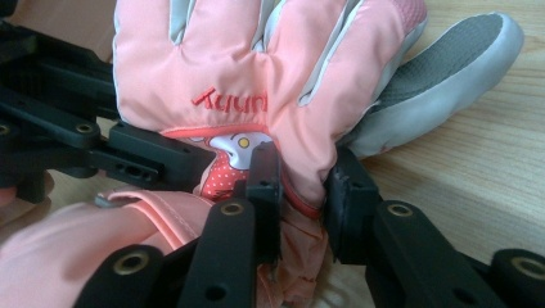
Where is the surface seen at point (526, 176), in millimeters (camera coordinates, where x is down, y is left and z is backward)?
(9, -95, -104)

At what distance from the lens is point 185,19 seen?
87mm

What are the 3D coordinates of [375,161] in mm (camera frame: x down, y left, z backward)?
(3, -48, -129)

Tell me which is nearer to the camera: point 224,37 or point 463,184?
point 224,37

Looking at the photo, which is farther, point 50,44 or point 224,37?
point 50,44

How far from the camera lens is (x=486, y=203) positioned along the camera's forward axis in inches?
4.15

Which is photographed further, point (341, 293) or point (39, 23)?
point (39, 23)

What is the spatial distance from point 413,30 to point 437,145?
0.06 m

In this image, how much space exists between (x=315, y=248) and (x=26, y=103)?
11.6 cm

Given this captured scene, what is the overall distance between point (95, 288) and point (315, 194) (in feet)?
0.20

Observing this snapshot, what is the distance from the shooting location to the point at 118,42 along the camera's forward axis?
0.293 ft

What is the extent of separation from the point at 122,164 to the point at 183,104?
0.03m

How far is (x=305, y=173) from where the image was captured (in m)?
0.09

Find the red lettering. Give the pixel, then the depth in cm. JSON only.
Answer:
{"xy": [230, 99], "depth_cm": 9.4}

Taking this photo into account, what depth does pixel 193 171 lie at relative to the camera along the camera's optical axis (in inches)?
3.69

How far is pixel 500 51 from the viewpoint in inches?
3.13

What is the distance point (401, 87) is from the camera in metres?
0.09

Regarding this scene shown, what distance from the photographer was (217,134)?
9.2 centimetres
